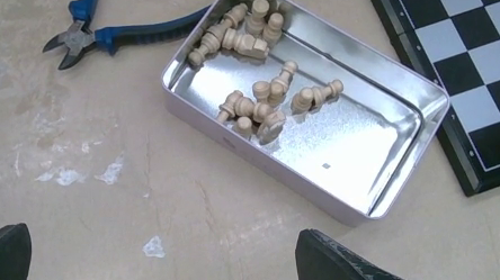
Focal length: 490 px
Is nudging the blue tool handle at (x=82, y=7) to the right in the camera frame the way to close the gap between it and the gripper? -> yes
For the shortest reach from an image edge to the blue tool handle, should the arm enter from the right or left edge? -> left
